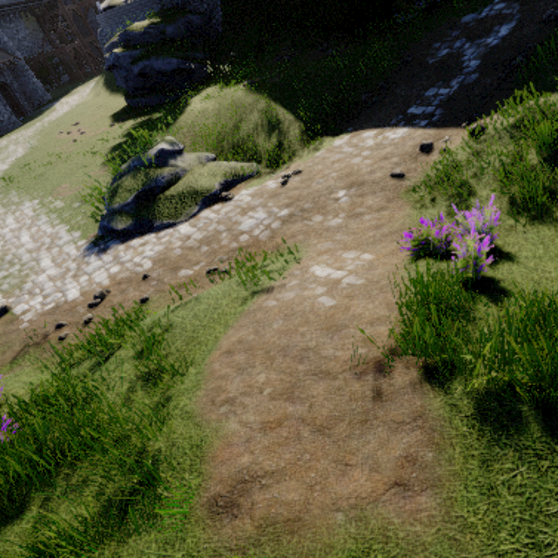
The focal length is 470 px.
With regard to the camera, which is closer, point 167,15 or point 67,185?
point 67,185

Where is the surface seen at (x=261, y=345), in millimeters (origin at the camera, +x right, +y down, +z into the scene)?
(-175, 781, 5559)

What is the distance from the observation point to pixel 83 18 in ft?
179

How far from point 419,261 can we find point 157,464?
12.8ft

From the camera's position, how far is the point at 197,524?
154 inches

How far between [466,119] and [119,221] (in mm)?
8678

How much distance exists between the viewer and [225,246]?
33.1 ft

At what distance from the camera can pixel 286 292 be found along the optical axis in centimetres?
670

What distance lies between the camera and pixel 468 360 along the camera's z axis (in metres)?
4.15

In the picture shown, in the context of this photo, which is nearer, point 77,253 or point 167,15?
point 77,253

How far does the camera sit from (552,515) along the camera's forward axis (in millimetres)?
2829

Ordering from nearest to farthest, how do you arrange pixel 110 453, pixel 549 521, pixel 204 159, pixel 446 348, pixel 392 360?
pixel 549 521 → pixel 446 348 → pixel 392 360 → pixel 110 453 → pixel 204 159

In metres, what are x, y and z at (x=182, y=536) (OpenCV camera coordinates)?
(-0.74, 2.06, 3.88)

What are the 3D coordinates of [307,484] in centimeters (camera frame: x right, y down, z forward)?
(24, 167, 381)

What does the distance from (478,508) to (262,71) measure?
17.8 metres

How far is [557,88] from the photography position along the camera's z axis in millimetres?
7360

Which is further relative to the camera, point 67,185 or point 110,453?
point 67,185

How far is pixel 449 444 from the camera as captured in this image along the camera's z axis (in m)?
3.55

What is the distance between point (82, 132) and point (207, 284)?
2164cm

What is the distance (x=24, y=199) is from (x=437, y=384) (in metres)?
19.1

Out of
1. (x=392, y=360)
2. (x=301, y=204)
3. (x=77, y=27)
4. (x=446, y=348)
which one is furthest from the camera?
(x=77, y=27)

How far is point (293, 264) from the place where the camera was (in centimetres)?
780

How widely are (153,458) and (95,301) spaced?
5.97 meters
